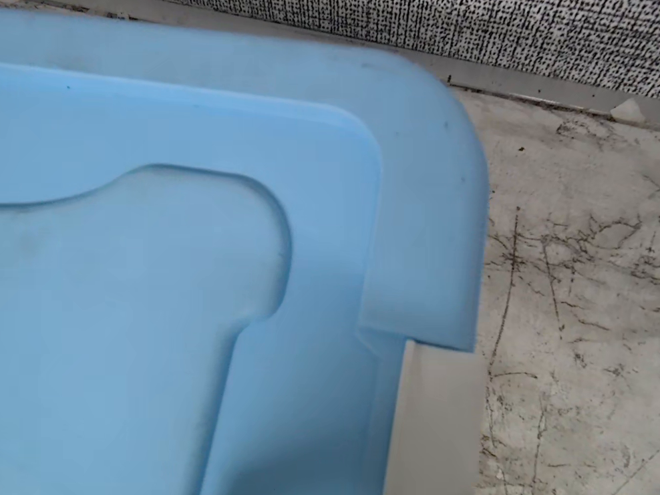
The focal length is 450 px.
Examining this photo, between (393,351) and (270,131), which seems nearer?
(393,351)

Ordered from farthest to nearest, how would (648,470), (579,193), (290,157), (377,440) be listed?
(579,193) > (648,470) > (290,157) > (377,440)

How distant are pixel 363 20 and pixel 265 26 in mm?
82

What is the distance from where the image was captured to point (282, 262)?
11.3 cm

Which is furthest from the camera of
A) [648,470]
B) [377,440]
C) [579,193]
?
[579,193]

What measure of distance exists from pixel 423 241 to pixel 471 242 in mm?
11

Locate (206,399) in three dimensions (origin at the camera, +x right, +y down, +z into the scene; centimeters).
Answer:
(-2.9, 3.4, 10.2)

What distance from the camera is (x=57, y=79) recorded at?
0.133 metres

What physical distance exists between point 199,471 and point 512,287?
234 millimetres

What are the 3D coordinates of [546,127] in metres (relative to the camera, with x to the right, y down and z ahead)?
(0.147, -0.075, 0.318)

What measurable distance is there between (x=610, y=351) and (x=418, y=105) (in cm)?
22.1

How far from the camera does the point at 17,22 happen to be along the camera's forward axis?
140 millimetres

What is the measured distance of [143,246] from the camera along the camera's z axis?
11.7 centimetres

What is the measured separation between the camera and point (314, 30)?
1.277 feet

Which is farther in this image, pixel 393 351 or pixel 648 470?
pixel 648 470

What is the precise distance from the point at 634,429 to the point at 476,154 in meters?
0.221

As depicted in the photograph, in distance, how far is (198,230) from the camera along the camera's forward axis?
11.7 cm

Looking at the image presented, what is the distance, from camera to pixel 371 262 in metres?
0.106

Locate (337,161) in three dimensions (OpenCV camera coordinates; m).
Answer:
(0.002, -0.021, 0.121)

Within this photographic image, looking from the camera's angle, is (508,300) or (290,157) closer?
(290,157)

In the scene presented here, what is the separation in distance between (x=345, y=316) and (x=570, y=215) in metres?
0.244

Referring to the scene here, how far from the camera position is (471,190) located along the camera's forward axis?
11.1cm

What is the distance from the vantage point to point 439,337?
97 mm
